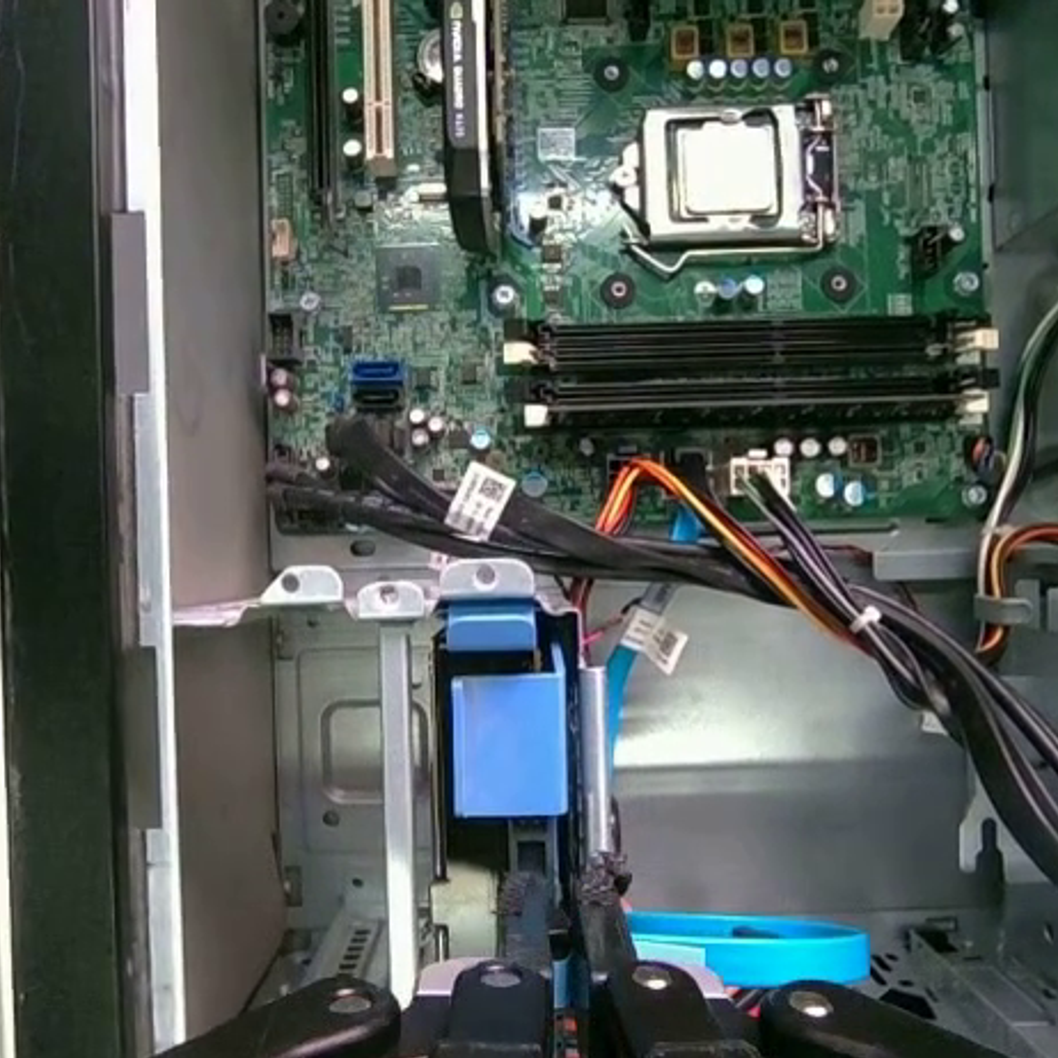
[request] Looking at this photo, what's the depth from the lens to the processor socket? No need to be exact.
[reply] About 302 mm.
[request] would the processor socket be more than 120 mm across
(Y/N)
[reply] N.
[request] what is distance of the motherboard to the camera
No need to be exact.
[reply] About 307 mm.
